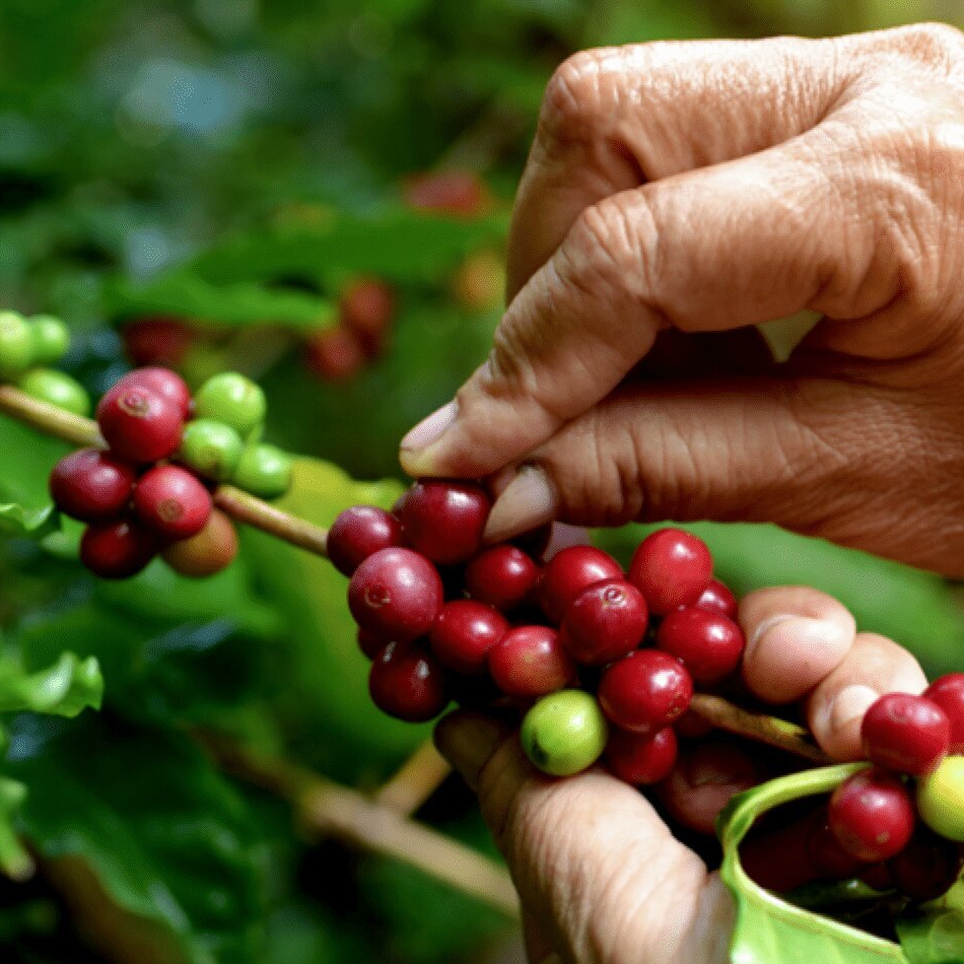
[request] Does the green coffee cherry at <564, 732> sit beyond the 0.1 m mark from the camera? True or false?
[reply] True
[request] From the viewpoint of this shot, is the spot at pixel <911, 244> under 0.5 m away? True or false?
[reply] True
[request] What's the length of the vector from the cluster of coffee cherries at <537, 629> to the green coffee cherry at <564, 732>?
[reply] roughly 0.018 m
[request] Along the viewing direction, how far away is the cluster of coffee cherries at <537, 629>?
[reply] 0.269 m or so.
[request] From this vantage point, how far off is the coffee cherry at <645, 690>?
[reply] 0.257 m.
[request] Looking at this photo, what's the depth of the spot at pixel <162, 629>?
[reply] About 0.359 m.
